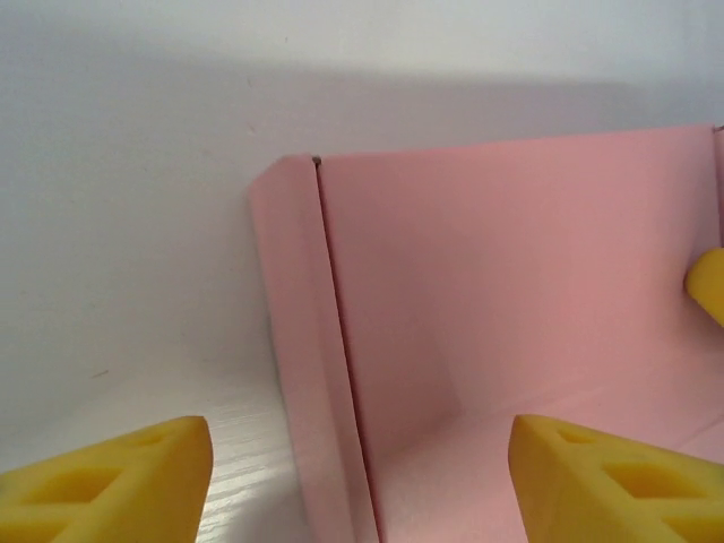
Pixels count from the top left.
Pixel (592, 197) is at a depth of 111 millimetres.
distance from pixel (471, 270) to pixel (628, 232) is roughly 55 millimetres
The direct distance between pixel (352, 348) and pixel (84, 164) works out to 75 millimetres.
distance from pixel (93, 69) to pixel (592, 197) is roughly 124 millimetres
Pixel (155, 119) appears at a camera distance of 107 millimetres.
The z-distance from the camera to pixel (352, 348) is 90 millimetres.
